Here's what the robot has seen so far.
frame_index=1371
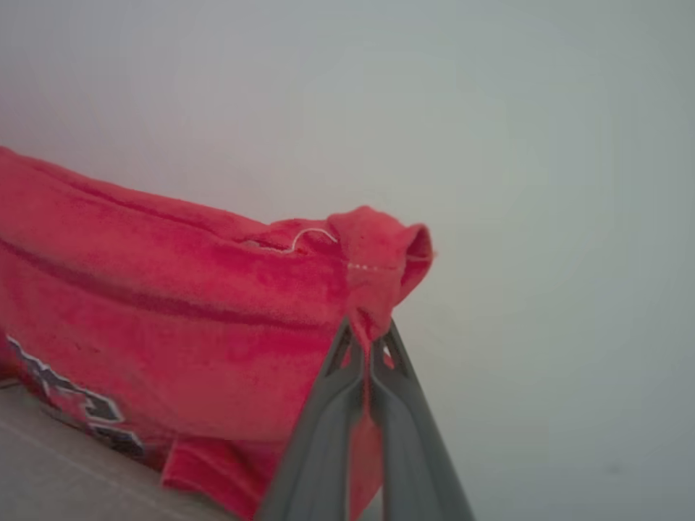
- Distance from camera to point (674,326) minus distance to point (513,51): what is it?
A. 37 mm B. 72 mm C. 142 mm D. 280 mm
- A
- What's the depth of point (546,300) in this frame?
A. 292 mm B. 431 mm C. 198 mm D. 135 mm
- C
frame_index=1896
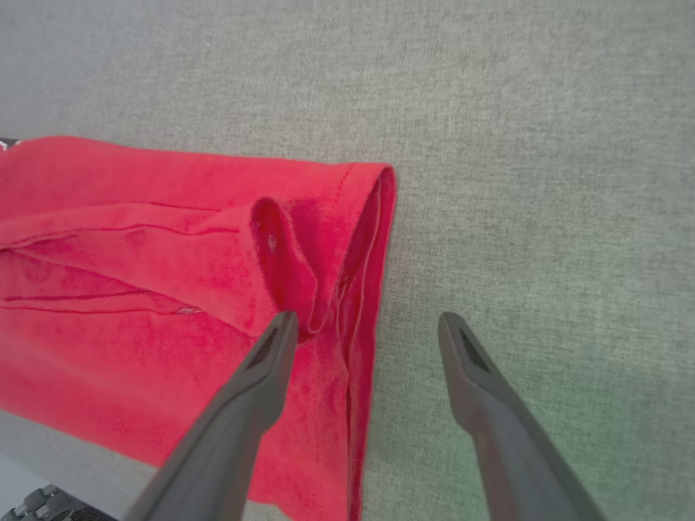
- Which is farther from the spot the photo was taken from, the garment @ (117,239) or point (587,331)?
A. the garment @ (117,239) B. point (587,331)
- A
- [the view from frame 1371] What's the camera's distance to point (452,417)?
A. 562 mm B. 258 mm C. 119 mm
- B
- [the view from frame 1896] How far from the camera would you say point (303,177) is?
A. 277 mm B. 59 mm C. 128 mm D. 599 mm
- C
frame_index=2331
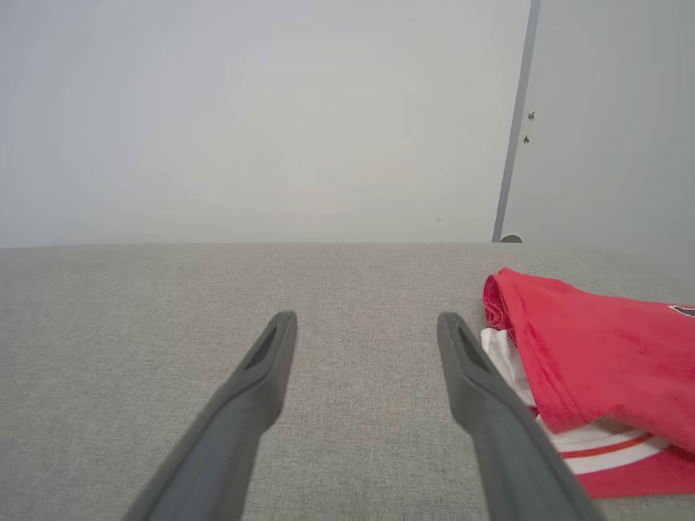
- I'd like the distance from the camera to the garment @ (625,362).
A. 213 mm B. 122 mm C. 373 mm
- A
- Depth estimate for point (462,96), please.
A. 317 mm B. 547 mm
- B
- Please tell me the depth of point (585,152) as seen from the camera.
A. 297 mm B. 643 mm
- B
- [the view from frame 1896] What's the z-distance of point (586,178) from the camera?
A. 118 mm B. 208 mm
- A
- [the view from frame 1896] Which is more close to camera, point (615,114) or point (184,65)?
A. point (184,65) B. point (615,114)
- B
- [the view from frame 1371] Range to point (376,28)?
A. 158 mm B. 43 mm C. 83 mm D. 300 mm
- A
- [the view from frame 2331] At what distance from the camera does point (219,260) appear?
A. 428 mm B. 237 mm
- A
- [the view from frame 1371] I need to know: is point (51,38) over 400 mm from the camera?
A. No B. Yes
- A
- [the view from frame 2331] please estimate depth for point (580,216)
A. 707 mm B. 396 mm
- A
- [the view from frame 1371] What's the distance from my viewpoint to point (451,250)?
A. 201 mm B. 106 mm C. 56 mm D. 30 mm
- A
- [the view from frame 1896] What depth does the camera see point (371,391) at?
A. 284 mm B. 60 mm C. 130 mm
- C
